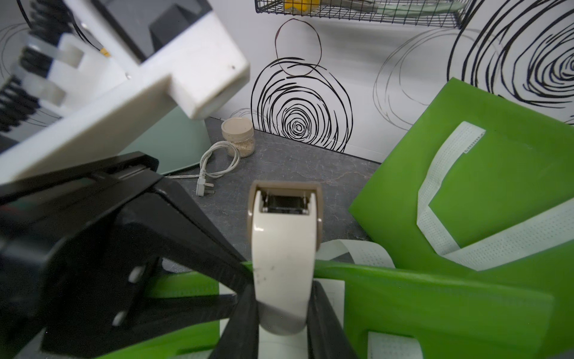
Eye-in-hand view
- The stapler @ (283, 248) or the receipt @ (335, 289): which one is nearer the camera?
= stapler
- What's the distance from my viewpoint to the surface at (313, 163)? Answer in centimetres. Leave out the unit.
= 51.6
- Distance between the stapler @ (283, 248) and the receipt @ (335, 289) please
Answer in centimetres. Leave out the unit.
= 6.1
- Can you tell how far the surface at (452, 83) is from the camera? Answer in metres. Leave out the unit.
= 0.260
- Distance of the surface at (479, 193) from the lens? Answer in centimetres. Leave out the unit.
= 22.6
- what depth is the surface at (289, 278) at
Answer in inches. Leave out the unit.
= 2.9
